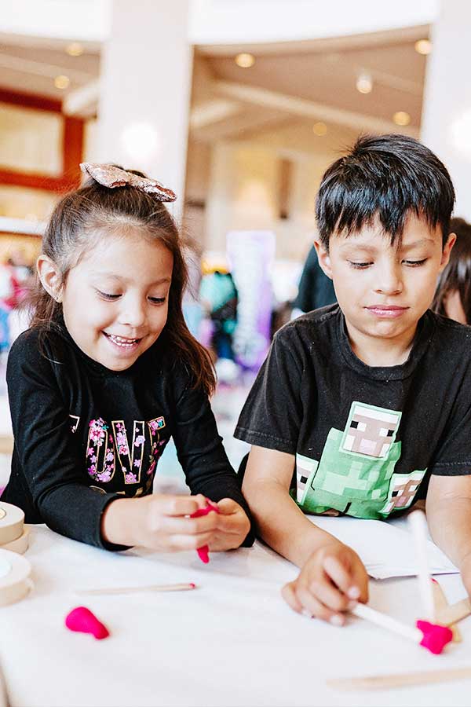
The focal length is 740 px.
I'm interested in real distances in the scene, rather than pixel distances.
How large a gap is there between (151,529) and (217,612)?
12 cm

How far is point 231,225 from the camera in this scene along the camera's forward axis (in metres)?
9.16

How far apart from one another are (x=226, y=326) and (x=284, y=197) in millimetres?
3295

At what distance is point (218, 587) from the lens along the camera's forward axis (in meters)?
0.70

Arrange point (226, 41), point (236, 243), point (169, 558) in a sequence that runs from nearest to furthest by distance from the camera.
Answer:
1. point (169, 558)
2. point (226, 41)
3. point (236, 243)

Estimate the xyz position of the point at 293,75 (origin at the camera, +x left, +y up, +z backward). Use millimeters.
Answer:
(-480, 2279, -6078)

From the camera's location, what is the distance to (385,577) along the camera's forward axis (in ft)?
2.51

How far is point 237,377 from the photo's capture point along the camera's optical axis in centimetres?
663

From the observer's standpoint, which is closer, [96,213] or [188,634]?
[188,634]

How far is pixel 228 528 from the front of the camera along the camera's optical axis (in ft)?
2.56

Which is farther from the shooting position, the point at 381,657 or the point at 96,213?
the point at 96,213

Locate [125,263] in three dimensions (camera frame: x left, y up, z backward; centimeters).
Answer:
(14, 12, -95)

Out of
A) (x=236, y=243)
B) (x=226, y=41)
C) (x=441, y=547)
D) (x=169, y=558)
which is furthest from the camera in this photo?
(x=236, y=243)

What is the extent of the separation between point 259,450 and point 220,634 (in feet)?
1.32

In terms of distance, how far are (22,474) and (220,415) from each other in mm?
3782

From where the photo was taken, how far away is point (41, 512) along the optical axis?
872 mm

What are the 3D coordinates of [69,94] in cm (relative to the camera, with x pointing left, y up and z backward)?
(156, 243, -696)

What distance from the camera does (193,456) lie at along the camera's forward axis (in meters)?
1.05

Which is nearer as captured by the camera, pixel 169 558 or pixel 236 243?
pixel 169 558

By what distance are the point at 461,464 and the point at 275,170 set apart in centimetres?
851

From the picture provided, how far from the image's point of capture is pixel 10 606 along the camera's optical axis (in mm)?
622

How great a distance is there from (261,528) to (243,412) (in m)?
0.19

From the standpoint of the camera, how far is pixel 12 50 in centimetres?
572
